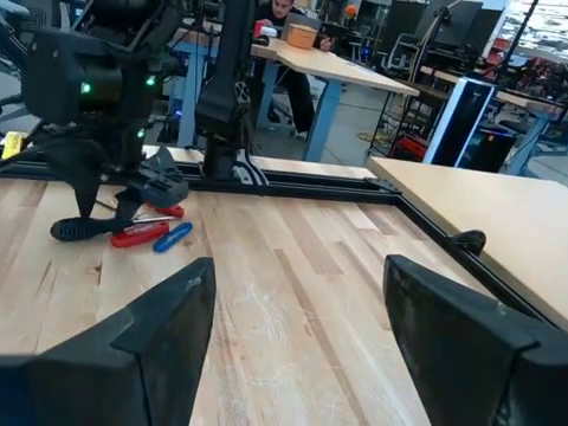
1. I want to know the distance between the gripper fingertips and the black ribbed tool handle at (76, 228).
414 millimeters
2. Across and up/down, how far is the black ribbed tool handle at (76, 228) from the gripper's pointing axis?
231 millimeters to the left, 125 millimeters down
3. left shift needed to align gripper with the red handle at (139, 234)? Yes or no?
yes
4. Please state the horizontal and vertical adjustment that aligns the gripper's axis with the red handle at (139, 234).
165 millimeters to the left, 143 millimeters down
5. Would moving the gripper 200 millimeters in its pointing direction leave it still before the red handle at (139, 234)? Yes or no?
yes
